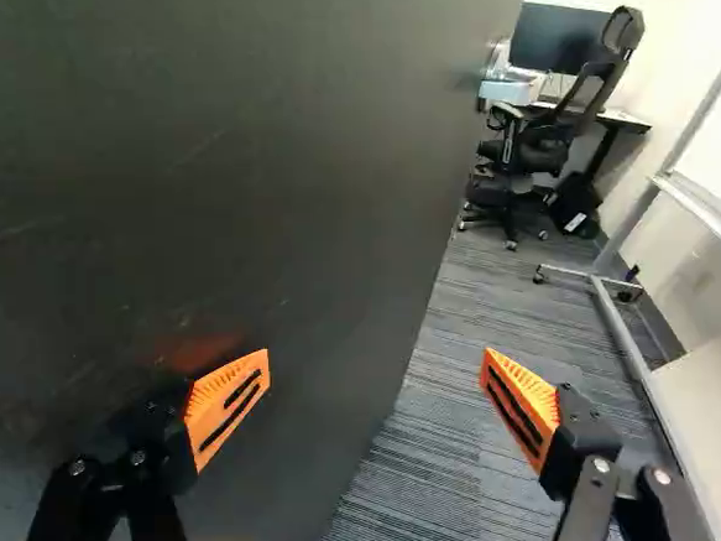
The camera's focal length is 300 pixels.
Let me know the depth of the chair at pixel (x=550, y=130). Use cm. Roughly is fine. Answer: 162 centimeters
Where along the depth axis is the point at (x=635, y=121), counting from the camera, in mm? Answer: 1890 millimeters
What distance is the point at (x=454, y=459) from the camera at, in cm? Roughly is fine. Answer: 90 centimeters
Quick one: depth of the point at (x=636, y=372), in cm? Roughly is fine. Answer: 123 centimeters
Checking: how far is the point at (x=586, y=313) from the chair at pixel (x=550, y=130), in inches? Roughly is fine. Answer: 39 inches
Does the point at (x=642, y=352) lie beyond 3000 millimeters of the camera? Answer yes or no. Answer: No
